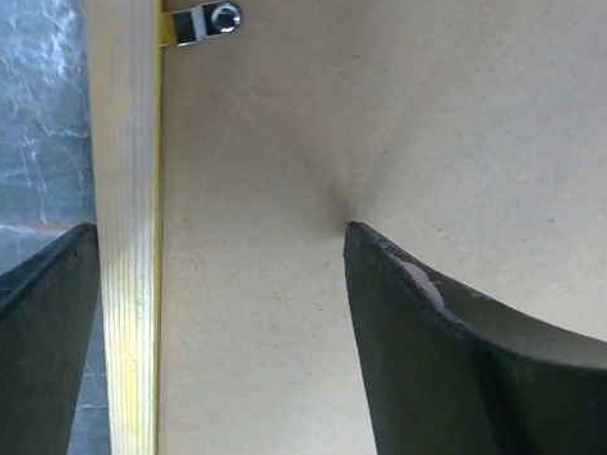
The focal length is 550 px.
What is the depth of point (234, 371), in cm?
19.7
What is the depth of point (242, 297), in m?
0.18
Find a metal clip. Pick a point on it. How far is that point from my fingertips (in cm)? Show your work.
Where the fingertips would meet: at (221, 238), depth ~ 14.9 cm
Metal clip: at (210, 19), depth ~ 13.1 cm
Forward = object depth - fingertip depth = 13.1 - 14.9 = -1.8 cm
Right of the fingertips ~ -0.2 cm
Down from the fingertips ~ -5.4 cm
Straight-line distance = sqrt(forward**2 + right**2 + down**2) = sqrt((-1.8)**2 + (-0.2)**2 + (-5.4)**2) = 5.7 cm
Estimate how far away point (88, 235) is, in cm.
13.5
